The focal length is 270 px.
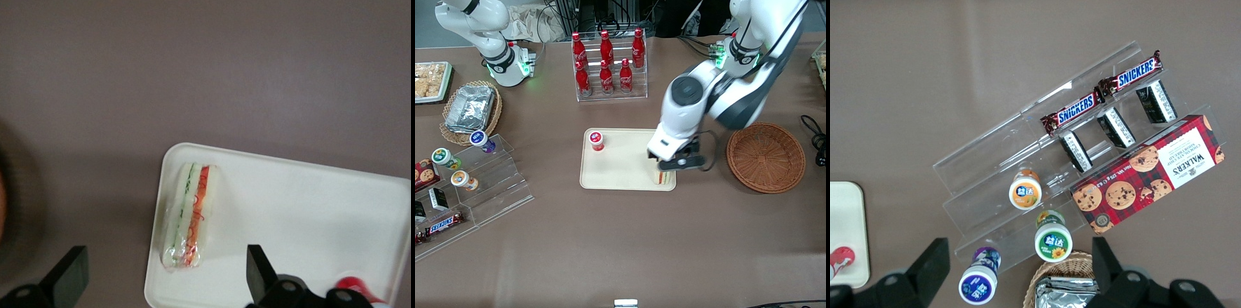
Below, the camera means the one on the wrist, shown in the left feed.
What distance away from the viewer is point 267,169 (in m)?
0.40

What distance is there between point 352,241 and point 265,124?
0.22 meters

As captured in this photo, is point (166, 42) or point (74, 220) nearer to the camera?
point (166, 42)

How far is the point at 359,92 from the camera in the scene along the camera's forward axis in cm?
39.1

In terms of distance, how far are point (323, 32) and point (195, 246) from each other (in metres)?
0.36

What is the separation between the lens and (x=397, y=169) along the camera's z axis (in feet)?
1.32

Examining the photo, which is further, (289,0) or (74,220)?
(74,220)

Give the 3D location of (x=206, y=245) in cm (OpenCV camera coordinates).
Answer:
(0.1, 14.0, 41.2)

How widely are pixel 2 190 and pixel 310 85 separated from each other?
44.4 cm

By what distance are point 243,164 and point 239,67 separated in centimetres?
13.7

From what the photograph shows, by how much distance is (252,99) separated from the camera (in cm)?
39.2

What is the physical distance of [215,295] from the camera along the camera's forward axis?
420 mm

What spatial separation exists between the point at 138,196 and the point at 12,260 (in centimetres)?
22.3

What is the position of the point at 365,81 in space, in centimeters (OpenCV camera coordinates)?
(22.8, -10.4, 38.9)

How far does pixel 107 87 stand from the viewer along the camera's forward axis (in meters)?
0.39

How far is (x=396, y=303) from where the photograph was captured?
0.42 metres

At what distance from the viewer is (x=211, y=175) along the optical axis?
0.40 meters

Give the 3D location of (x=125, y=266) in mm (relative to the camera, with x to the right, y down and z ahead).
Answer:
(-124, 175, 418)

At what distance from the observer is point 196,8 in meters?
0.38

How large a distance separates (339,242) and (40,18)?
544 millimetres
